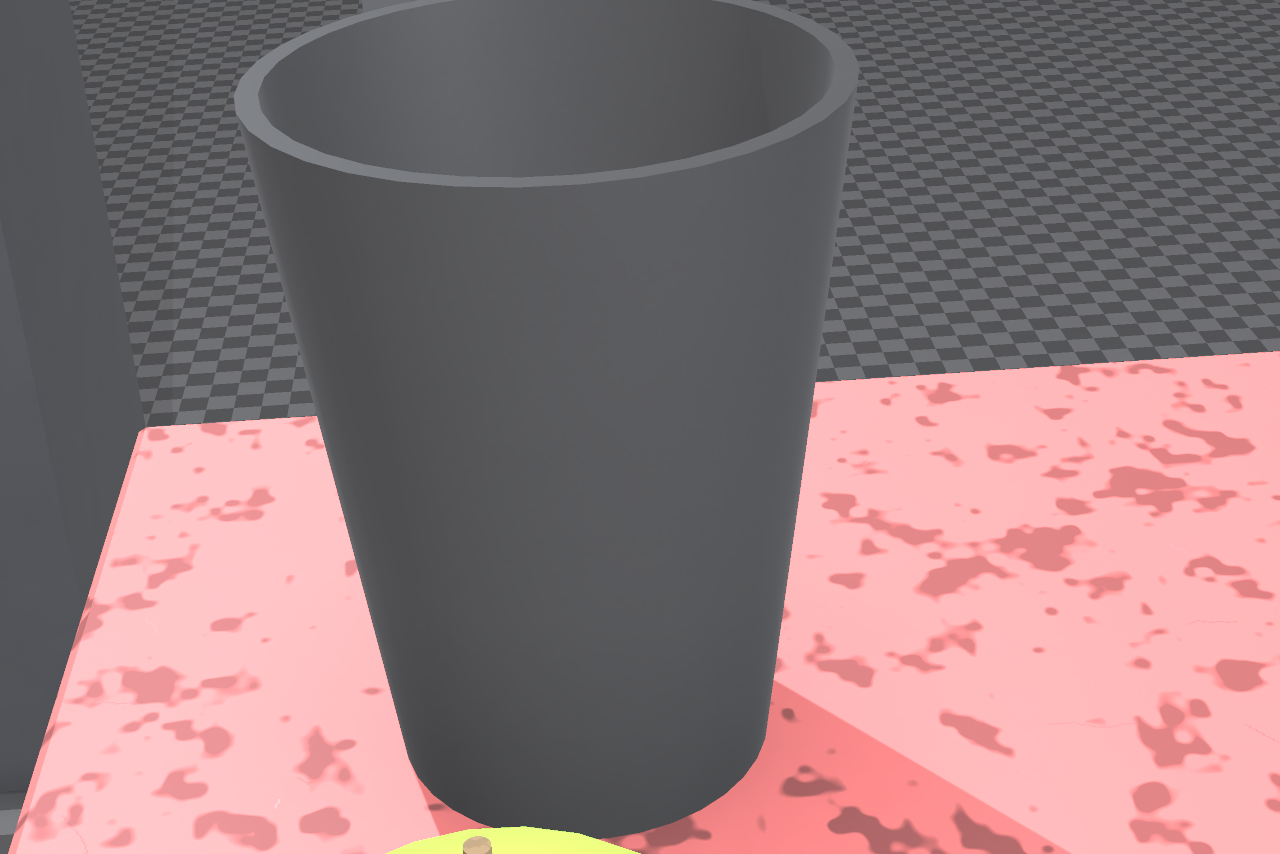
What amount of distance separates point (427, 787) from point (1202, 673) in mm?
121

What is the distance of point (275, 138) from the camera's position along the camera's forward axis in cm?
22.8

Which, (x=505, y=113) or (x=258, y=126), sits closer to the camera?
(x=258, y=126)

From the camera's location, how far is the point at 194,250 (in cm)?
277.5

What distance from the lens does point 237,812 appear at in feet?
0.916

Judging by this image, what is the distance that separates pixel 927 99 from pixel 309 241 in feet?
10.141

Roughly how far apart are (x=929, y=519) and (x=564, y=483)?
0.124 meters

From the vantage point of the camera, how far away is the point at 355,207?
220 millimetres

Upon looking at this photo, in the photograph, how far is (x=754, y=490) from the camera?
0.249 m

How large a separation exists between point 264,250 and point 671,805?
8.436 feet

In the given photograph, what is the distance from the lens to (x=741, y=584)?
0.843 feet

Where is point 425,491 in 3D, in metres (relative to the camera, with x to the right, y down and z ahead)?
(-0.027, 0.008, 0.241)

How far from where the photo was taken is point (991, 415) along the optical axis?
376mm

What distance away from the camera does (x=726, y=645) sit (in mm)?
261

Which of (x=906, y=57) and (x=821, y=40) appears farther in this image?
(x=906, y=57)

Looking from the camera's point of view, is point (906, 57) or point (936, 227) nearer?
point (936, 227)

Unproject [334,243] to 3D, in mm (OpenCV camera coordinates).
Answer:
(-36, -21, 225)
